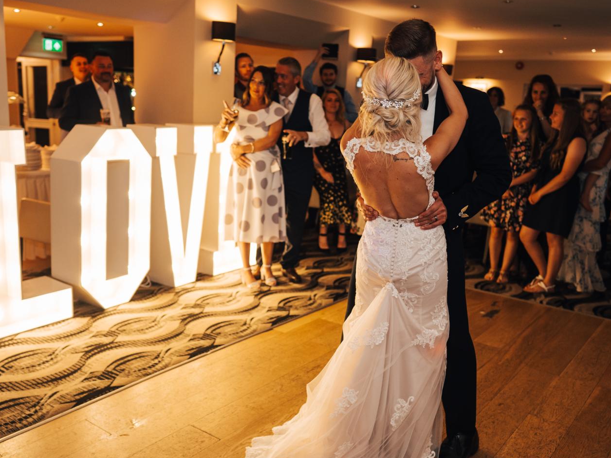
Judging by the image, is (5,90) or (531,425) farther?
(5,90)

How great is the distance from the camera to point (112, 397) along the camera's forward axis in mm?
2941

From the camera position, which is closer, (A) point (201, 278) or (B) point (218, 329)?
(B) point (218, 329)

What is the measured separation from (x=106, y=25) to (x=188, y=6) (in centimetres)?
606

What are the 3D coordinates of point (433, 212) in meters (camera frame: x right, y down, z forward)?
(0.46, -0.06, 2.18)

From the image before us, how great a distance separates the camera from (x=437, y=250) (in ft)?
7.38

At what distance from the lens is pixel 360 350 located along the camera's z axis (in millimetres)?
2237

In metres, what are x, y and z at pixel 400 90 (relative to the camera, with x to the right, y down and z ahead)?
(0.31, -0.46, 1.99)

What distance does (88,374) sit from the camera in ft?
10.4

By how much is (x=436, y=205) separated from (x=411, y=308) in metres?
0.41

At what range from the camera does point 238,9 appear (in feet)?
21.8

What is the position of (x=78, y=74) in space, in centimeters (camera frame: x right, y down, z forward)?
(-250, -171, 648)

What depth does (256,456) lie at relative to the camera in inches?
96.0

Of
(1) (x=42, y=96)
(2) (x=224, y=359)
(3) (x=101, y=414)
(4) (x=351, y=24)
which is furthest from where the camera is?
(1) (x=42, y=96)

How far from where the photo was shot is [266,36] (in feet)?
26.3

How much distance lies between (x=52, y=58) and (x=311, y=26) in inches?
356

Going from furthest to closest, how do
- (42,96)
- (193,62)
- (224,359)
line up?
(42,96) > (193,62) > (224,359)

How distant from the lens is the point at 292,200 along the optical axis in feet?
16.8

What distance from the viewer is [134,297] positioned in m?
4.48

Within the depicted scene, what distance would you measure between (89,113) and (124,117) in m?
0.42

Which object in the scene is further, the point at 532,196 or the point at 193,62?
the point at 193,62

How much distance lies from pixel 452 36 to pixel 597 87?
8263mm

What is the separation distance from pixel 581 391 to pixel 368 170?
2.08 m
